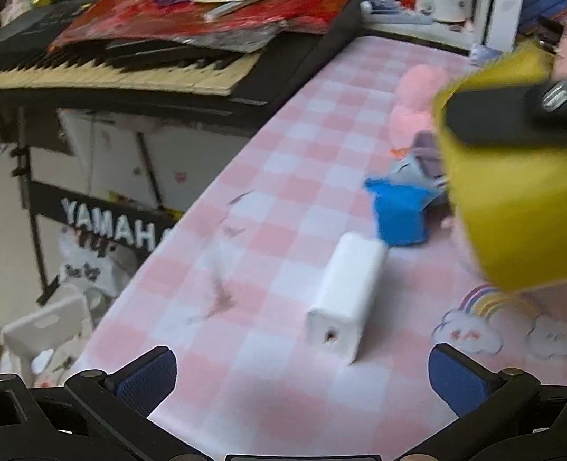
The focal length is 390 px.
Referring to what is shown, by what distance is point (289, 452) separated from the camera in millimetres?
165

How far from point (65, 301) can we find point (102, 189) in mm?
487

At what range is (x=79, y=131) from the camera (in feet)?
3.738

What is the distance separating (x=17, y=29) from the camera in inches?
27.16

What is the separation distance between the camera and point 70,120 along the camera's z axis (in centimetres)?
112.0

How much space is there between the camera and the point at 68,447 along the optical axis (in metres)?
0.057

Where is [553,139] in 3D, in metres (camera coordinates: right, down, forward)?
(0.073, -0.026, 0.088)

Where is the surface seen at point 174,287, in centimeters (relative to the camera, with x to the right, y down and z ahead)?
(-6.8, 3.5, 23.6)

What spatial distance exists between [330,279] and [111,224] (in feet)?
2.744

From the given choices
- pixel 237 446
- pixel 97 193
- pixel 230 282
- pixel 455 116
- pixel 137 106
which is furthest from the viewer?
pixel 97 193

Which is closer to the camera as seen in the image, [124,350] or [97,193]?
[124,350]

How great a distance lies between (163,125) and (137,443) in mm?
1026

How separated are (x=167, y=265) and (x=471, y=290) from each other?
195 mm

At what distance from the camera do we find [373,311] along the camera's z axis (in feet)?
0.719

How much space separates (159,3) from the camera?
51.5cm

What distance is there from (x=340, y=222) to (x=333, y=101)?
183 mm

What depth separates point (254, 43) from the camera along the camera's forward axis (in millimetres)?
389

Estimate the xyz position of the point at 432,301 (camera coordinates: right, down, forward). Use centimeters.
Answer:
(8.9, 4.2, 22.1)

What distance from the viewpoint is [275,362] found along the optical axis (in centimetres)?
19.9

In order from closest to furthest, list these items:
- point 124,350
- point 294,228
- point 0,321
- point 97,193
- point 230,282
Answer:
point 124,350
point 230,282
point 294,228
point 0,321
point 97,193

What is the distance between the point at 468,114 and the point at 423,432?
14.8 centimetres

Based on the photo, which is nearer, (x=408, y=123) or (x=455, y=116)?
(x=455, y=116)

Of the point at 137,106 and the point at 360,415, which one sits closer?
the point at 360,415
